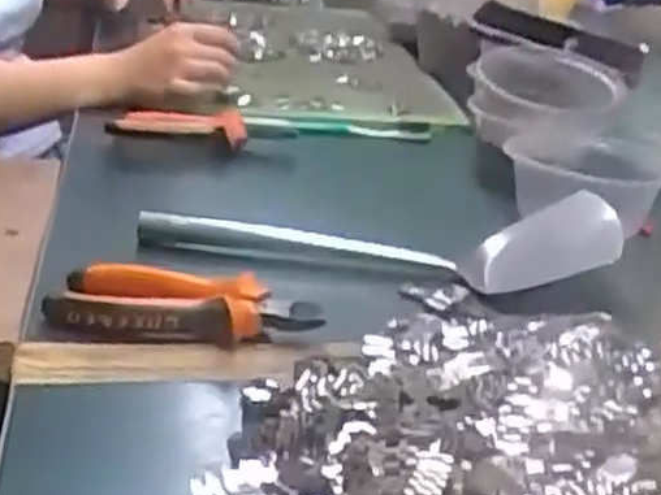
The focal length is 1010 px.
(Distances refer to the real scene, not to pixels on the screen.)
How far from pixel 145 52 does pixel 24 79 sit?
0.423ft

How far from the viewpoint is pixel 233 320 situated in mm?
558

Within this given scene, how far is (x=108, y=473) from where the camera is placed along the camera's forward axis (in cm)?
44.9

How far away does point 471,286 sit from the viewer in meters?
0.638

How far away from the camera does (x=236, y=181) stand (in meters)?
0.864

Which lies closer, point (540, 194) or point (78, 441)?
point (78, 441)

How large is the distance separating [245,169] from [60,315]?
33.3cm

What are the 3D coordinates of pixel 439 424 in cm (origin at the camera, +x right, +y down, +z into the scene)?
(4.7, 7.7, 43.9)

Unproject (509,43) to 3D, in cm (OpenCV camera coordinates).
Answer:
(16.4, -18.7, 93.1)

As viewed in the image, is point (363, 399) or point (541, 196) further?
point (541, 196)

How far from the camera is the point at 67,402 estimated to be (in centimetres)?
49.8

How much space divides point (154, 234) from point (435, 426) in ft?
0.982

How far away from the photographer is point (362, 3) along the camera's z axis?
1.740 meters

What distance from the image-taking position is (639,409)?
0.456 metres

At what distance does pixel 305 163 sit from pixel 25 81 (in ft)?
1.145

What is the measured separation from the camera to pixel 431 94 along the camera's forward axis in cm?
126.1

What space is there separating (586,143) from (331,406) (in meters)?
0.422

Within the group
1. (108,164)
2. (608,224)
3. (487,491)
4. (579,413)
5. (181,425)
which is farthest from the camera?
(108,164)

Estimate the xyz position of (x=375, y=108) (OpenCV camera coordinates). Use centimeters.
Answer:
(4.6, -14.3, 103.9)

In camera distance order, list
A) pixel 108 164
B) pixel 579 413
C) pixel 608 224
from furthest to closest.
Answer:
pixel 108 164
pixel 608 224
pixel 579 413

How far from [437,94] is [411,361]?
787 mm

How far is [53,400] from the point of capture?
1.631 feet
